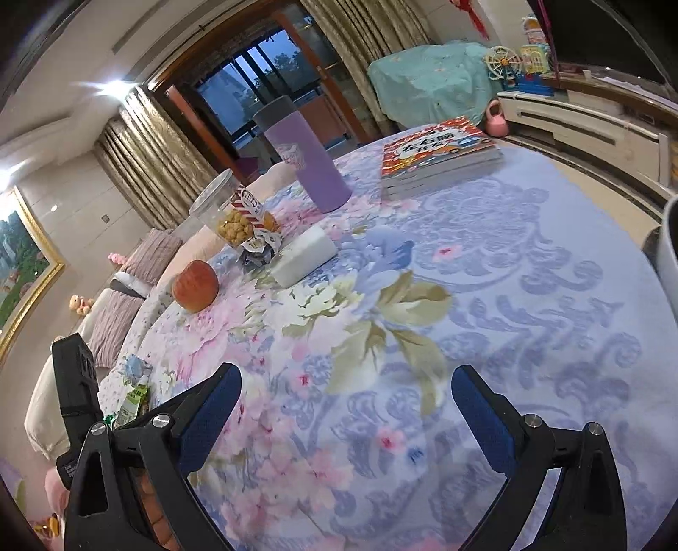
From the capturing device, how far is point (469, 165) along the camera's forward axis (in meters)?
0.263

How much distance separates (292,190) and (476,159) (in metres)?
0.485

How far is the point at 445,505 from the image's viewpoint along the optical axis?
0.091 m

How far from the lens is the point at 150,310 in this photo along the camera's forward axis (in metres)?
1.252

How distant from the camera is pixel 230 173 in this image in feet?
1.193

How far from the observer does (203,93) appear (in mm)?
2533

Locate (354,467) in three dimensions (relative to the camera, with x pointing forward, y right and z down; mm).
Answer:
(132, 6, 106)

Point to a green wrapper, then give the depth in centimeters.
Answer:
(133, 399), 29.4 centimeters

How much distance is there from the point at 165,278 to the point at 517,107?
2.619 metres

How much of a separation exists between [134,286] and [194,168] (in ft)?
4.224

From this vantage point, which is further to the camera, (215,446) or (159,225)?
(159,225)

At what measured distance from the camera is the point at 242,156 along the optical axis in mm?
3136

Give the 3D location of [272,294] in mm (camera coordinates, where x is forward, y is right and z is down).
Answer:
(314, -89, 3)

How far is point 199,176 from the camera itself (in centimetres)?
214.6

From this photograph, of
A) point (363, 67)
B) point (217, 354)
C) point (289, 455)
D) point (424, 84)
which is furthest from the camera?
point (363, 67)

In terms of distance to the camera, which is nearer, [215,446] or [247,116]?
[215,446]

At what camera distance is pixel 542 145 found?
102.1 centimetres

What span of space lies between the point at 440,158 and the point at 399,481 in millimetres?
329
